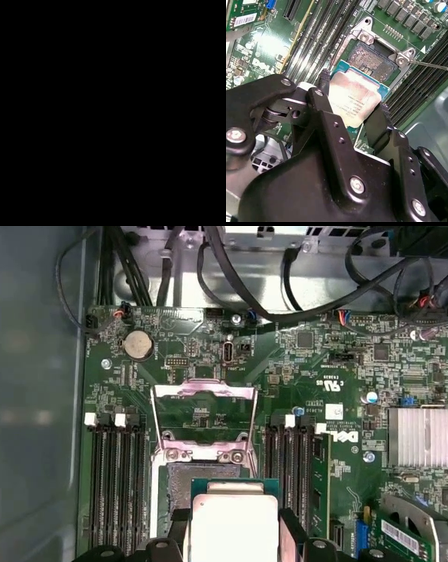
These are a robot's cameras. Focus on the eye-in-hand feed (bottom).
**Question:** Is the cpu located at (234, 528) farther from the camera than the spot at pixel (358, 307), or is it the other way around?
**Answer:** The spot at pixel (358, 307).

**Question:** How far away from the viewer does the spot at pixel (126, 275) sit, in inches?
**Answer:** About 9.0 in.

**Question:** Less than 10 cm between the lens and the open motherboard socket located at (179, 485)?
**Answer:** No.

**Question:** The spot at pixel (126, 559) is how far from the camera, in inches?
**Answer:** About 4.0 in.

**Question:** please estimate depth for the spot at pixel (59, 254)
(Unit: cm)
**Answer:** About 18.0 cm.

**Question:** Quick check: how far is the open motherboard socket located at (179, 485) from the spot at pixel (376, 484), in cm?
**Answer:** About 14.4 cm.

